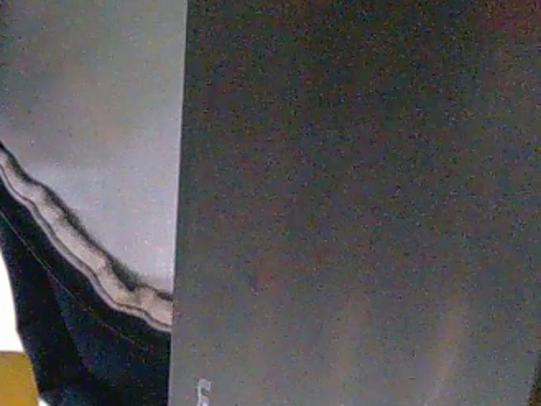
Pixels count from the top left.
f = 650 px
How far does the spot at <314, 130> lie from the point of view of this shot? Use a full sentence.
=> The estimated depth of the spot at <314, 130> from the camera is 90 millimetres.
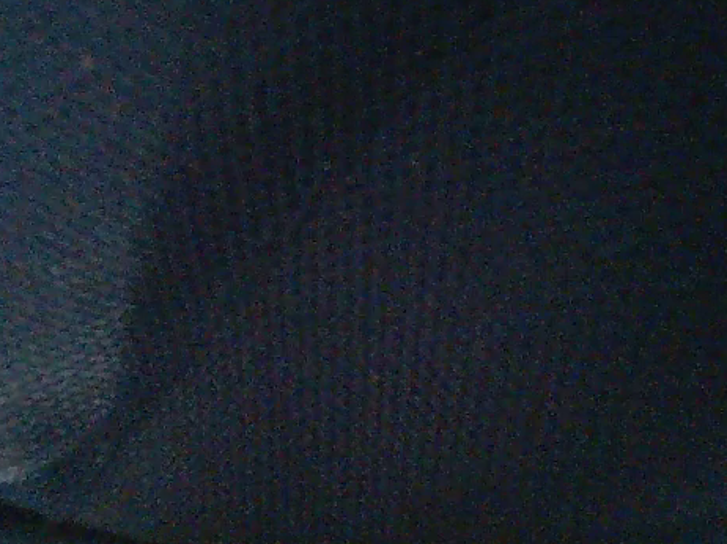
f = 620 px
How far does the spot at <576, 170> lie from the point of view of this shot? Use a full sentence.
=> The estimated depth of the spot at <576, 170> from the camera is 68 millimetres.
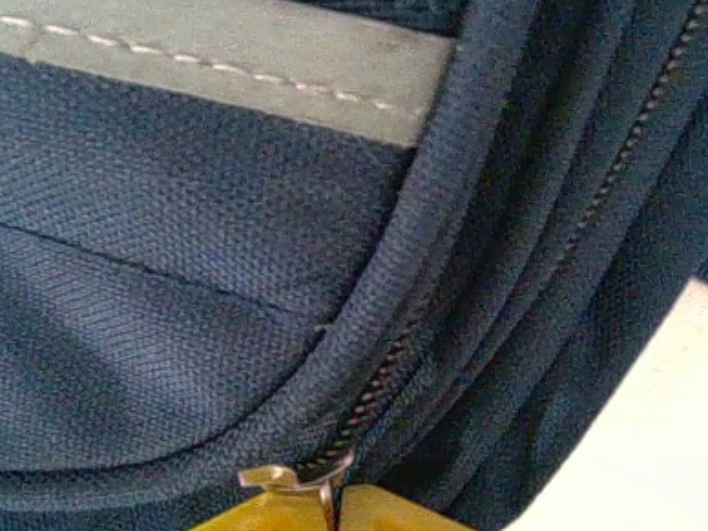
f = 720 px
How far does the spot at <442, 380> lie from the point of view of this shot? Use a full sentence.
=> The estimated depth of the spot at <442, 380> from the camera is 91 millimetres.
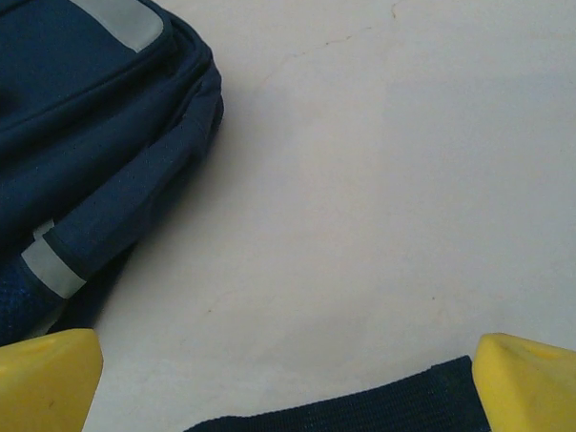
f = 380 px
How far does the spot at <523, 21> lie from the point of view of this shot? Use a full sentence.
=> The estimated depth of the spot at <523, 21> from the camera is 287 millimetres.
